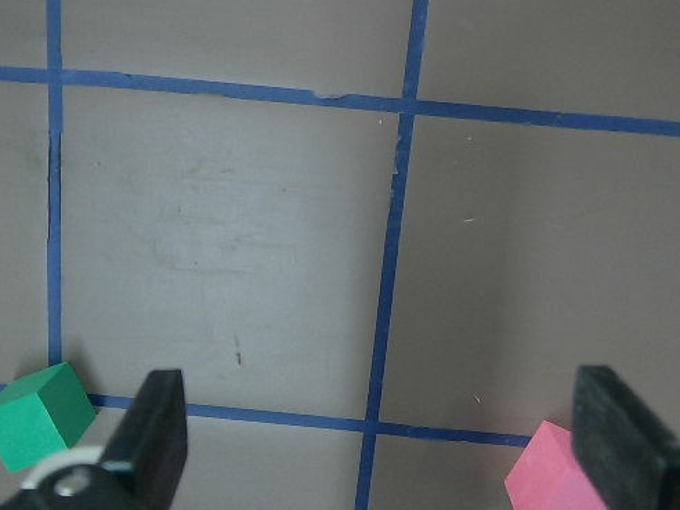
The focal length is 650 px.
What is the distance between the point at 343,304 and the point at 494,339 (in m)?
0.109

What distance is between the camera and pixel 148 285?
0.457 m

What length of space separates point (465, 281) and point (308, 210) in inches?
4.67

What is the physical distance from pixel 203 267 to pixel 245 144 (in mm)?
92

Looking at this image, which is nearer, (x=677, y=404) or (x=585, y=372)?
(x=585, y=372)

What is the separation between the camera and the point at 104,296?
46.0cm

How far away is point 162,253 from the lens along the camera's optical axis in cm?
45.1

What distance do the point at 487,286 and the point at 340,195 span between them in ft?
0.393

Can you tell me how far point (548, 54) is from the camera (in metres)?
0.410

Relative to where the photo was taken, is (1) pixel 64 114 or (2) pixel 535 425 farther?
(2) pixel 535 425

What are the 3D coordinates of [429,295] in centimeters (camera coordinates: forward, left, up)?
(45.4, -6.2, -2.8)

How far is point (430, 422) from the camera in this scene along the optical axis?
0.479 meters

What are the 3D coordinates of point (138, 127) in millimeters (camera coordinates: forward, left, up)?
(428, 135, 85)

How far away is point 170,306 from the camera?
0.461m

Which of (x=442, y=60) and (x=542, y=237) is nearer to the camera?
(x=442, y=60)

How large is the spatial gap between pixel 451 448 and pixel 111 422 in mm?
253

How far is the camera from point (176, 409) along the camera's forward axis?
0.451 ft

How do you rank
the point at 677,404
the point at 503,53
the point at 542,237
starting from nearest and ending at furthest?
the point at 503,53, the point at 542,237, the point at 677,404

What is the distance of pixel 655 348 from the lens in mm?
460

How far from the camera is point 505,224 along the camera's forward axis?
0.439 metres

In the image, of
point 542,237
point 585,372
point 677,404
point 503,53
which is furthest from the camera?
point 677,404

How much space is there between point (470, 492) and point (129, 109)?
37.0 centimetres

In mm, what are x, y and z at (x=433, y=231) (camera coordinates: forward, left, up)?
(442, -64, 16)
